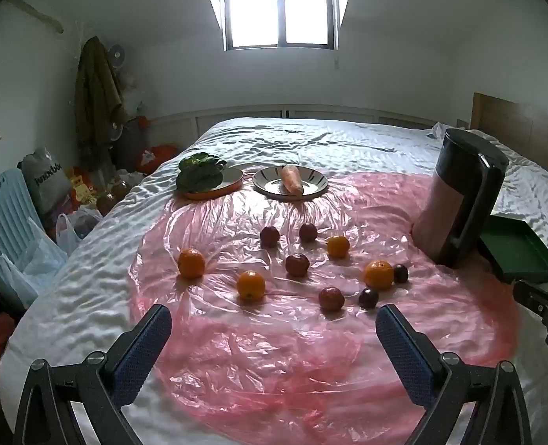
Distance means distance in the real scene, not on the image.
Compute the norm of the vector from the spot at pixel x=215, y=257 to the spot at pixel x=243, y=267.
50 millimetres
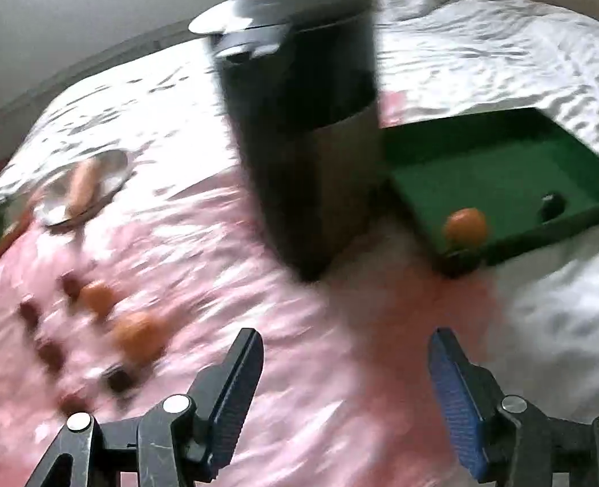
Compute the norm of the vector from the spot at pixel x=465, y=161 to the spot at pixel x=138, y=103.
760 millimetres
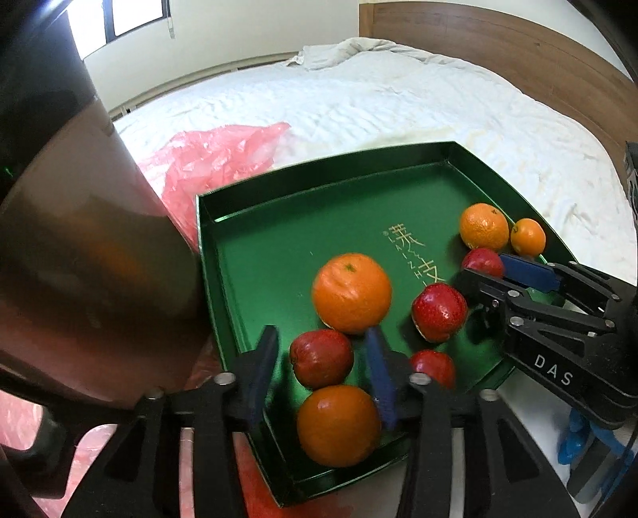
Compute the norm of the vector from the spot at pixel x=408, y=107 to the spot at pixel x=190, y=320.
492 millimetres
